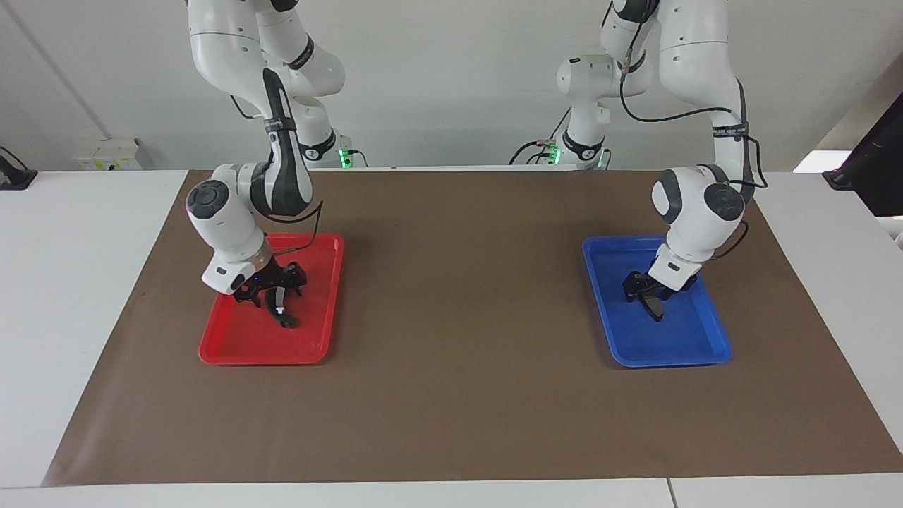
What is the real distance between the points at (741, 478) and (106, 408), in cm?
121.2
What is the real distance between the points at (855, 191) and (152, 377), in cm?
185.5
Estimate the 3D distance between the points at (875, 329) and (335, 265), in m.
1.25
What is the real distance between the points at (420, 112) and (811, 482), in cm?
164.7
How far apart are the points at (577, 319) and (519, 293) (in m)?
0.14
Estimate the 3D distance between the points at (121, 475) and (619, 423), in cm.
92.5
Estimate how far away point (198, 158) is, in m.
1.94
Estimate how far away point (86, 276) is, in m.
1.01
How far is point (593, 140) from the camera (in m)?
1.28
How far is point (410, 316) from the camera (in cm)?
97.3
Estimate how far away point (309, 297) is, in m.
1.00
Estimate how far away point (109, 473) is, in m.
0.78
